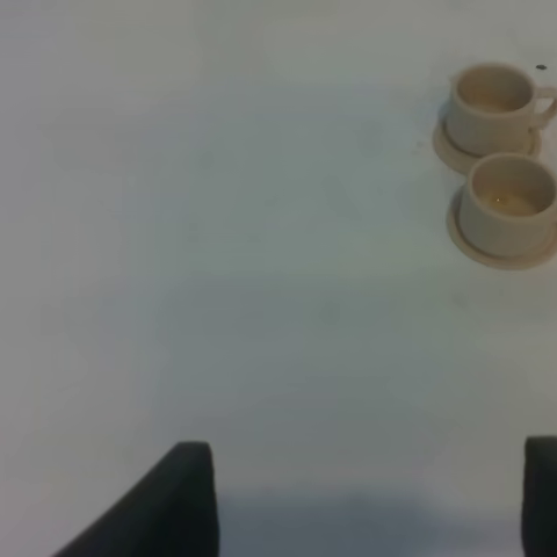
> Straight-line distance, gripper fingertips to the handle at pixel (542, 118)?
Estimated at 37.9 centimetres.
